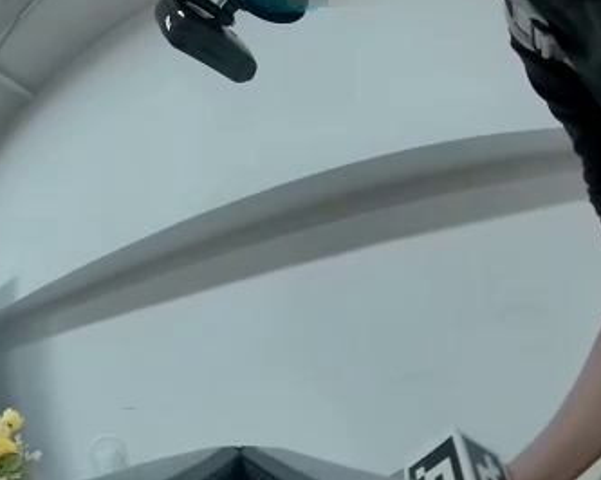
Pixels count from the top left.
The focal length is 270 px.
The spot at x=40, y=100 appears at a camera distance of 48.4 inches.
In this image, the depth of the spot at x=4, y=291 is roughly 29.7 inches.
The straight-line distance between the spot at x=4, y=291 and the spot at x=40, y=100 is 50.6 inches.
